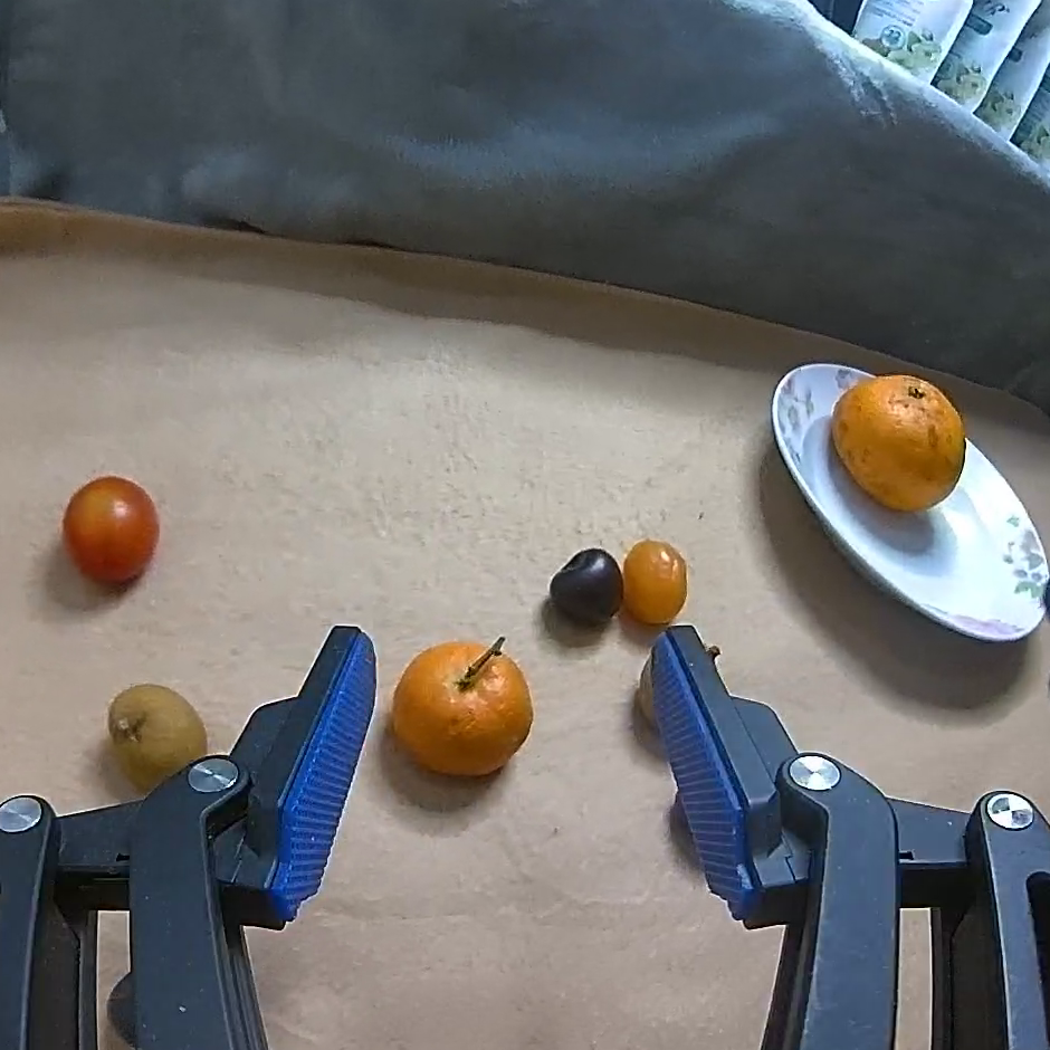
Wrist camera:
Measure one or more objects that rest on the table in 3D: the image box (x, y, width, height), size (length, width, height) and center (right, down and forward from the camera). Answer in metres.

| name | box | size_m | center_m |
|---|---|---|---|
| large orange fruit | [391, 640, 142, 136] | [0.035, 0.029, 0.027] | [-0.018, 0.052, 0.177] |
| red tomato | [63, 476, 96, 109] | [0.028, 0.026, 0.023] | [-0.123, 0.006, 0.179] |
| dark purple fruit | [548, 548, 75, 79] | [0.022, 0.019, 0.016] | [0.020, 0.023, 0.224] |

